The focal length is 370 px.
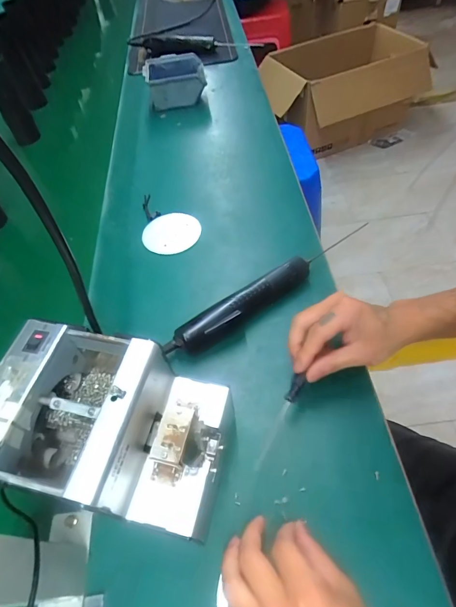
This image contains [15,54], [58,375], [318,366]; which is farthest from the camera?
[15,54]

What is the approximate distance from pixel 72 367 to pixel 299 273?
30.6 centimetres

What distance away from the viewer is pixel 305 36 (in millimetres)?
2205

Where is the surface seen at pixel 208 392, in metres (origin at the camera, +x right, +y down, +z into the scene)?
(-0.018, 0.084, 0.345)

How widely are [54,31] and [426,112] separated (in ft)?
7.056

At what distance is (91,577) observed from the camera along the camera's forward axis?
0.330 m

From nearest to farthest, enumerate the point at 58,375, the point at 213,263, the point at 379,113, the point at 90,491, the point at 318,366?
the point at 90,491, the point at 58,375, the point at 318,366, the point at 213,263, the point at 379,113

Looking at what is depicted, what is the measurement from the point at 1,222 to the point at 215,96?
58.1 cm

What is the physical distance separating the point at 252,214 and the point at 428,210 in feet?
4.808

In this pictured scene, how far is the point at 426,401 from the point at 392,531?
37.98 inches

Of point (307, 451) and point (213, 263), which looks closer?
point (307, 451)

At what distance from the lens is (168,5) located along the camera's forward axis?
55.10 inches

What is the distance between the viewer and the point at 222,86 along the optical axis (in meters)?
0.938

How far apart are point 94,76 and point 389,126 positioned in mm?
1647

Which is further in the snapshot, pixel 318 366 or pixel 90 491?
pixel 318 366

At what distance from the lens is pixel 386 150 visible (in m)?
2.100

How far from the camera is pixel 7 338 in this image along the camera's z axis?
0.637m

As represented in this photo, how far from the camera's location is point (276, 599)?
25.7 centimetres

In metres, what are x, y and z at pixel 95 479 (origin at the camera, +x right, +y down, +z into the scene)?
(-0.088, 0.117, 0.243)

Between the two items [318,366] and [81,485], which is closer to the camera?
[81,485]

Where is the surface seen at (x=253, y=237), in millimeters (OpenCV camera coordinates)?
(42, -108, 601)

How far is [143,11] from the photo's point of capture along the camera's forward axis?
1.357 metres

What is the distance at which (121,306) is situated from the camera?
0.516 m
